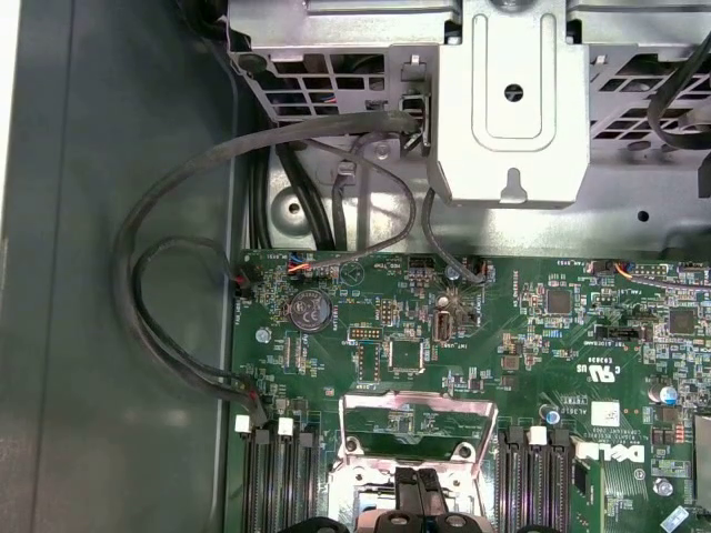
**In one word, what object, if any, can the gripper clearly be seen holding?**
None

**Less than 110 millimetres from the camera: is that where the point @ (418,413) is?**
no

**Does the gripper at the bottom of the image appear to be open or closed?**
The gripper appears to be closed or nearly closed.

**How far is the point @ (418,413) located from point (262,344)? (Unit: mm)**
It's about 85 millimetres.

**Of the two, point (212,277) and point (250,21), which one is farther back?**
It would be point (212,277).

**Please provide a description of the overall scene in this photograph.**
The photograph shows the interior of an open computer chassis, viewed from above, with a green Dell circuit board occupying the lower right. Dark cables loop over the grey metal on the left and connect to the board, while perforated metal structures and a silvery bracket sit along the top. Part of a gripper is visible at the bottom edge, in front of a metal frame on the board.

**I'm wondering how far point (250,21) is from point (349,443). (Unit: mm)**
approx 186 millimetres

